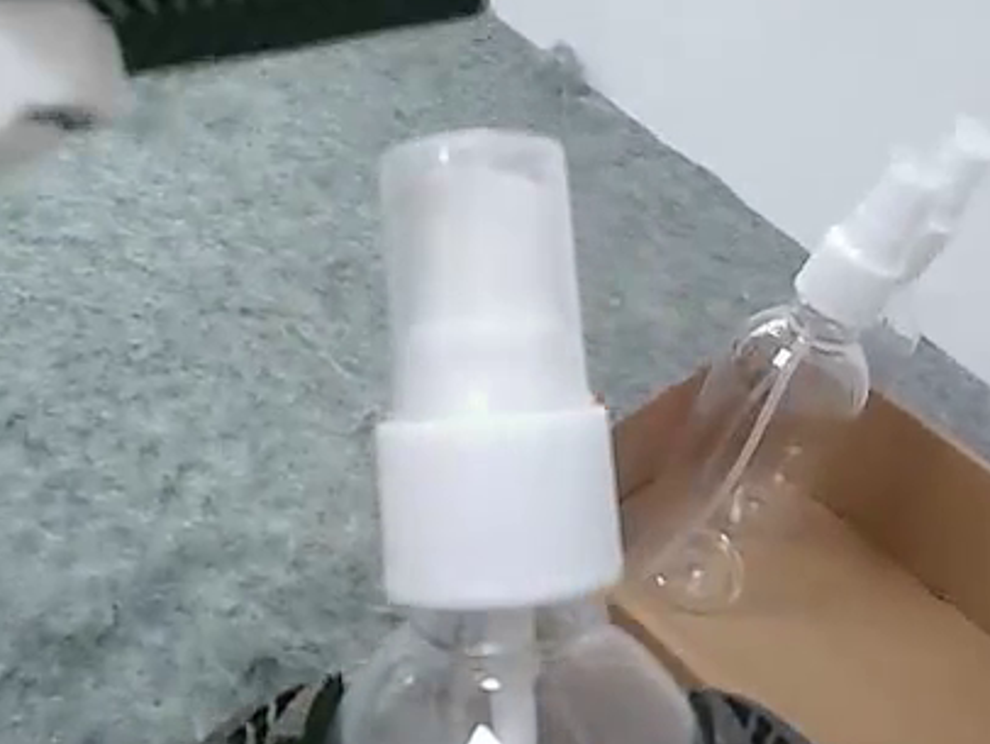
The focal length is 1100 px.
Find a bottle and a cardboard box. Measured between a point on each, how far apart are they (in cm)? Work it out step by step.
Bottle: at (783, 391), depth: about 31.0 cm
Cardboard box: at (947, 635), depth: about 35.3 cm
Gap in the image plane: about 9.7 cm
Depth gap = 35.3 - 31.0 = 4.3 cm
Distance = sqrt(gap in the image plane^2 + depth gap^2) = sqrt(9.7^2 + 4.3^2) = 10.6 cm
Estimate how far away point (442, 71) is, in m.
0.54
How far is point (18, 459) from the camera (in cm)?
31.9
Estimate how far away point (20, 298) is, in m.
0.36
